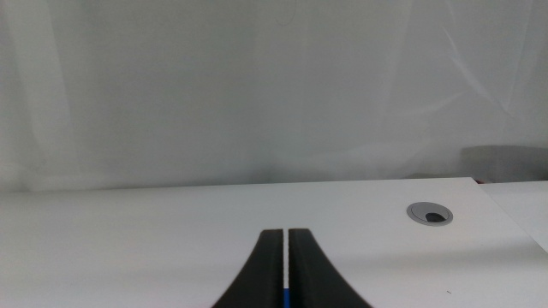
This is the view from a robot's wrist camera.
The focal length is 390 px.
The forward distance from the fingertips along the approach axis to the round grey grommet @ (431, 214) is 359 mm.
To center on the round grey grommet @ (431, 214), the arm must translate right.
